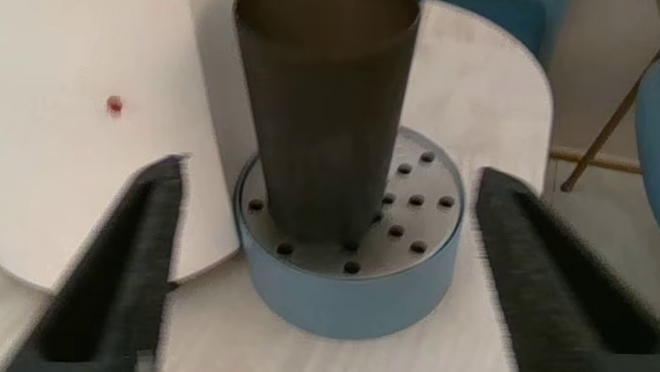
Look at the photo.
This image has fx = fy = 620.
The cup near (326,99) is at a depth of 258 millimeters.
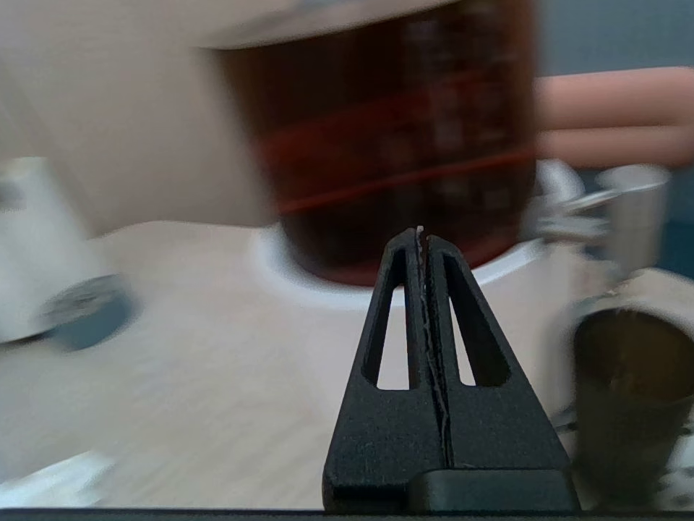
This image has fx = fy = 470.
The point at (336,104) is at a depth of 230 millimeters.
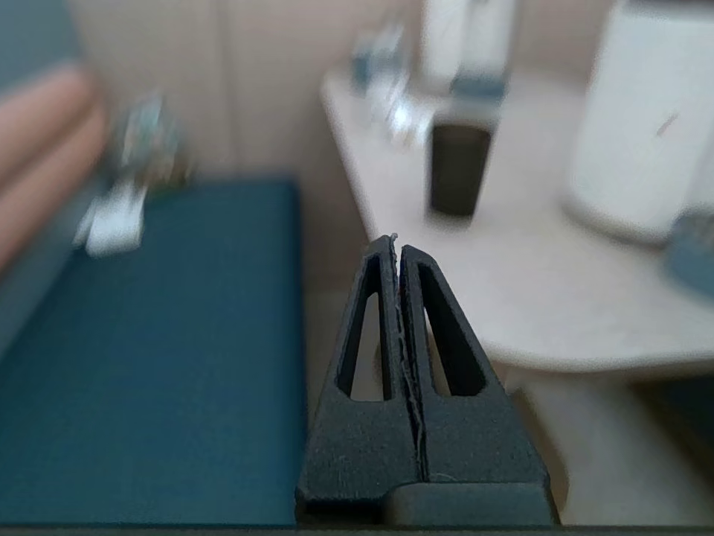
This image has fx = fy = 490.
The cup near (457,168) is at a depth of 562 millimeters.
